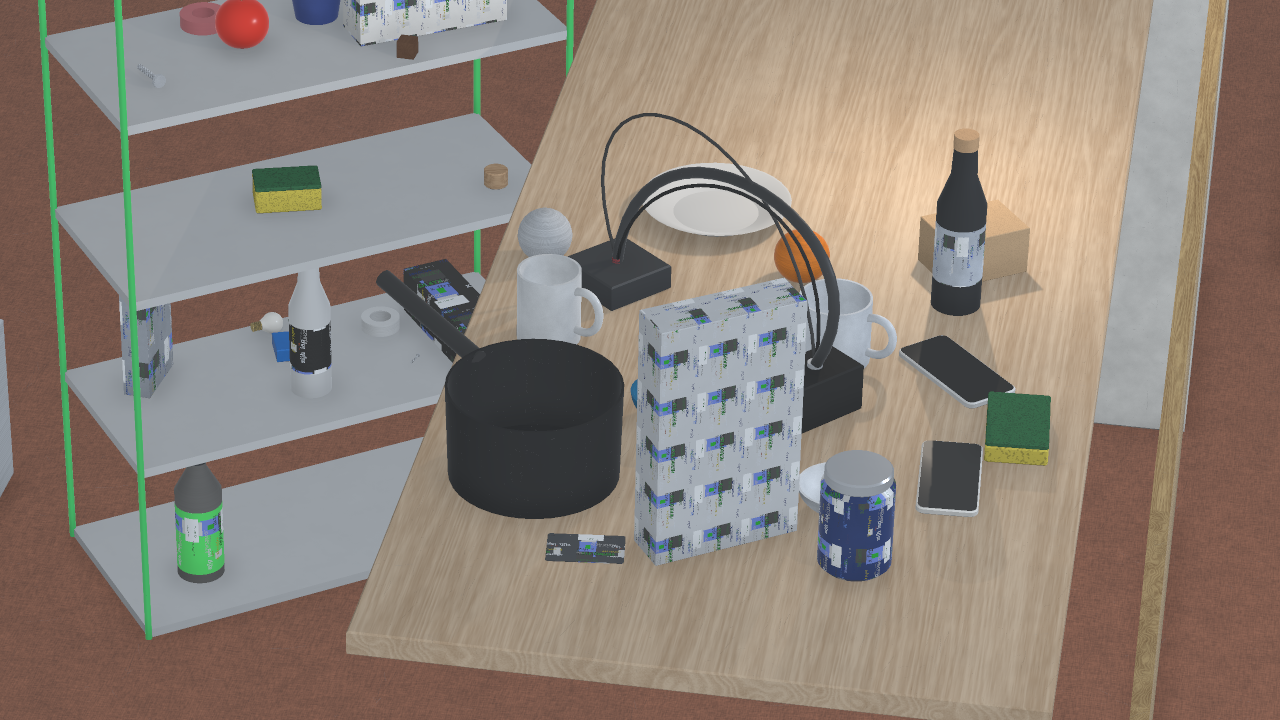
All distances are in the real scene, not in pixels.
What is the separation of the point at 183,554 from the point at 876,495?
1876mm

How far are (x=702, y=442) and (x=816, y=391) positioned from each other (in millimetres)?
312

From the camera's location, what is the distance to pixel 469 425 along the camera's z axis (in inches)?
183.30

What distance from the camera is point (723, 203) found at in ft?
17.40

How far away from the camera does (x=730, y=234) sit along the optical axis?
519.9 centimetres

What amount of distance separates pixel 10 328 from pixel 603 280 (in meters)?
2.00

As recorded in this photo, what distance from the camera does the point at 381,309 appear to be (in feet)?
20.66

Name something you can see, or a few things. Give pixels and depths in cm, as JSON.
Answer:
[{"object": "sponge", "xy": [1017, 428], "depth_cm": 481.8}, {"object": "bottle", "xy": [960, 232], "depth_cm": 502.6}]

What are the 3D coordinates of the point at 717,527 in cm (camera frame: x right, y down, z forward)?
(8.5, 18.3, 462.5)

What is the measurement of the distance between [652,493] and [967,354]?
1.900 ft

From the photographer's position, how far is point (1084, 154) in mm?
5442

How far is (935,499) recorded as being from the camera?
15.497 ft

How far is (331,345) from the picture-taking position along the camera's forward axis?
624.4 cm

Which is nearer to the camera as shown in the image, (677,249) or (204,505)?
(677,249)

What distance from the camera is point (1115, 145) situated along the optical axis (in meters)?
5.46

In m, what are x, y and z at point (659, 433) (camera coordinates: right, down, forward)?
(0.021, 0.079, 4.525)

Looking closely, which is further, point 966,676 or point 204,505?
point 204,505

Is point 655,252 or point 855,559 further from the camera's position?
point 655,252
